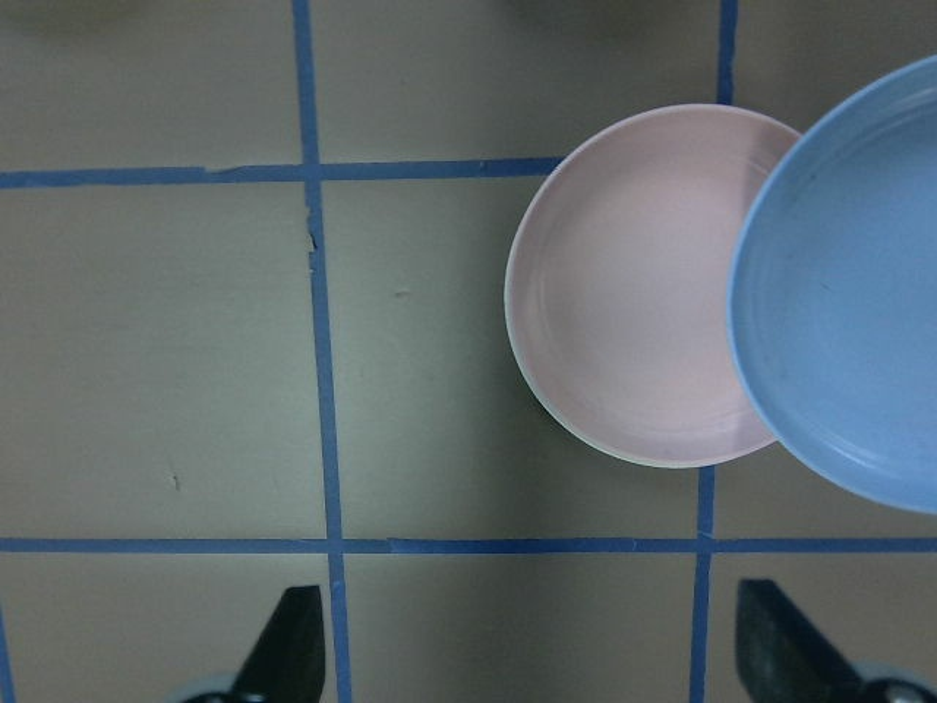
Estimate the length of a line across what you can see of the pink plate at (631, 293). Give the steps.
Actual size ≈ 20.4 cm
Edges: (631, 462), (659, 109)
Size in pixels = sqrt((659 - 631)^2 + (462 - 109)^2) = 354 px
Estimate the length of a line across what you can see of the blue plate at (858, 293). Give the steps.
Actual size ≈ 18.3 cm
Edges: (832, 110), (832, 481)
Size in pixels = 481 - 110 = 371 px
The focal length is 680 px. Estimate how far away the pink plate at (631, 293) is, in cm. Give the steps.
Distance = focal length * actual size / size in pixels = 680 * 20.4 / 354 = 39.2 cm
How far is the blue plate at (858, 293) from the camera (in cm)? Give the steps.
Distance = focal length * actual size / size in pixels = 680 * 18.3 / 371 = 33.5 cm
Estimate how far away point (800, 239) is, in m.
0.351
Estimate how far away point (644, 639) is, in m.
0.461
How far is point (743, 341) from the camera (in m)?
0.351
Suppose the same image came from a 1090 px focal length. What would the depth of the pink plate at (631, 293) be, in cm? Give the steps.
Distance = focal length * actual size / size in pixels = 1090 * 20.4 / 354 = 62.8 cm
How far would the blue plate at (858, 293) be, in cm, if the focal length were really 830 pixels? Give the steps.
Distance = focal length * actual size / size in pixels = 830 * 18.3 / 371 = 40.9 cm
